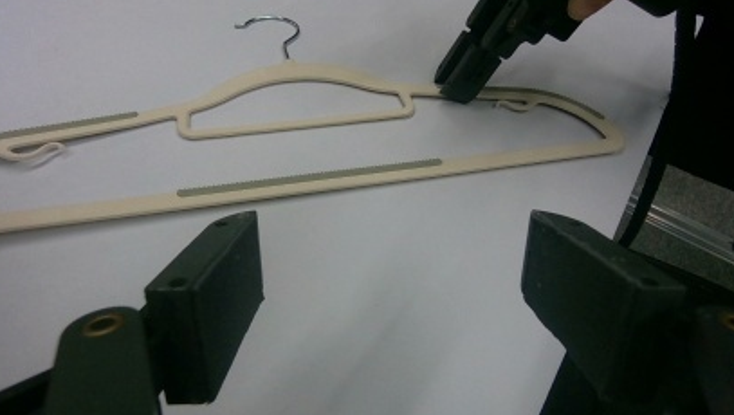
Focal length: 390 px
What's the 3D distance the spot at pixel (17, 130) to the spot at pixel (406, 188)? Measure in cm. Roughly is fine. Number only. 23
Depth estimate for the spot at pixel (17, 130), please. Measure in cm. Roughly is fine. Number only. 22
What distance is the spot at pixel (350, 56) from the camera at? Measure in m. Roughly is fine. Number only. 0.31
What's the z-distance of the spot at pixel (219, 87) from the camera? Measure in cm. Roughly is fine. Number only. 27
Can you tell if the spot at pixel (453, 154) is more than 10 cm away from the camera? Yes
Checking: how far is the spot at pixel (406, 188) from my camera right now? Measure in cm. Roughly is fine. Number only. 23
